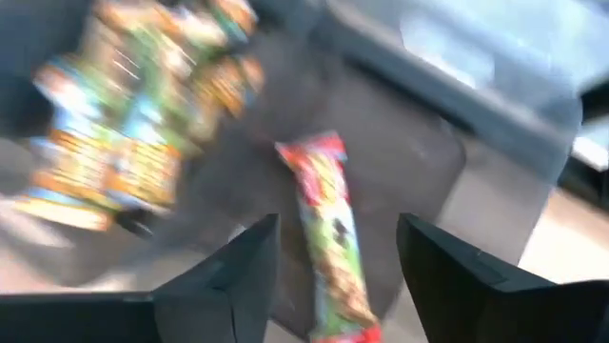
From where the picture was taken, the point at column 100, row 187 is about 16 centimeters away.
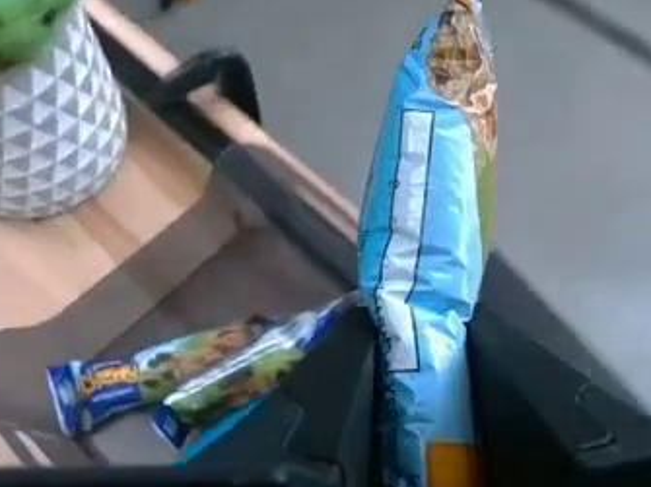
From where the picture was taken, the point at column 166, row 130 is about 48 centimeters away.
